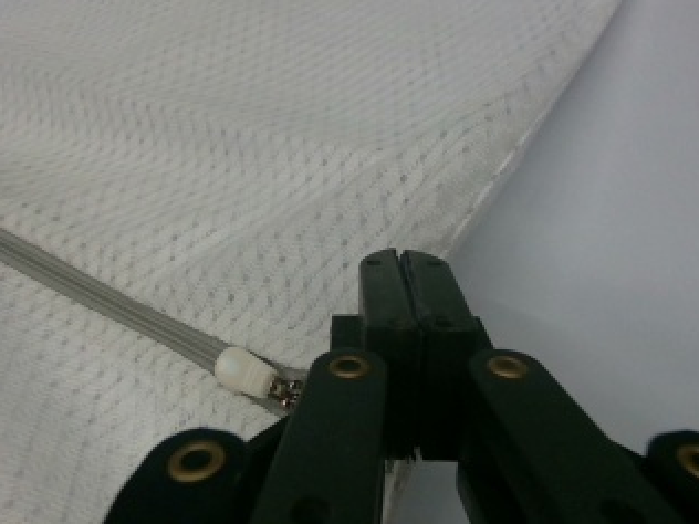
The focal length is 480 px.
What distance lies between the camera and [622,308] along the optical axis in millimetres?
138

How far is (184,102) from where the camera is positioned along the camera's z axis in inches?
7.54

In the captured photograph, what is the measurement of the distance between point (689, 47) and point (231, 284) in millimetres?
190

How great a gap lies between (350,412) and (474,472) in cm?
2.3

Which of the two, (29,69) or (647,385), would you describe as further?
(29,69)

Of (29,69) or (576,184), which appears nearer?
(576,184)

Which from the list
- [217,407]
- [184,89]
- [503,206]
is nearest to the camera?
[217,407]

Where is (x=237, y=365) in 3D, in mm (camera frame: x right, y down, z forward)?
(-28, 26, 120)

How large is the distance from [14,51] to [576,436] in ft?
0.90

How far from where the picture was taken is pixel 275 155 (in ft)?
0.57

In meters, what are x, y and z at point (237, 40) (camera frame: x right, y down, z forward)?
(-0.048, -0.095, 0.206)

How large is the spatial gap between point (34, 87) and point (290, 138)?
125 mm

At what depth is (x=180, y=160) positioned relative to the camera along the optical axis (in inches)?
7.22

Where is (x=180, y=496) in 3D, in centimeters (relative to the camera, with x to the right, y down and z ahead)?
(-1.9, 2.6, 5.4)

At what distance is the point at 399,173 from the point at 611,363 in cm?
8.4

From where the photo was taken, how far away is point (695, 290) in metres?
0.14

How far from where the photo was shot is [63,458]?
11.8 cm

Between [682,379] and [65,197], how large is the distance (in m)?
0.21

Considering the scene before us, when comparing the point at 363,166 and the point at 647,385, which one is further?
the point at 363,166

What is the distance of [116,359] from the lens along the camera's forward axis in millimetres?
138

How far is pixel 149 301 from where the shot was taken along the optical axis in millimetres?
149

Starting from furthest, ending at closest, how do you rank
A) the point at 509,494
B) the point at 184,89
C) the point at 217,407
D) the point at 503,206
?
the point at 184,89 → the point at 503,206 → the point at 217,407 → the point at 509,494

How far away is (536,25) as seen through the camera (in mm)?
192
